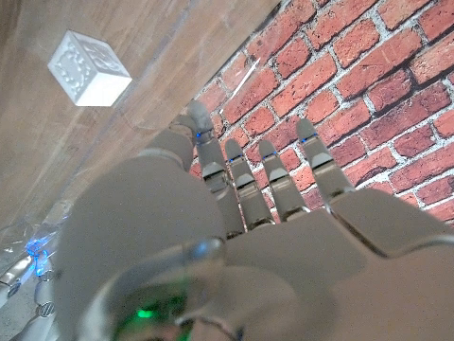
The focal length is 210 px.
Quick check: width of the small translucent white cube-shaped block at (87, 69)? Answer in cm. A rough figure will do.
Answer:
7 cm
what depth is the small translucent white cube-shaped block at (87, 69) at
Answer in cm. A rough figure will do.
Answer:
24 cm
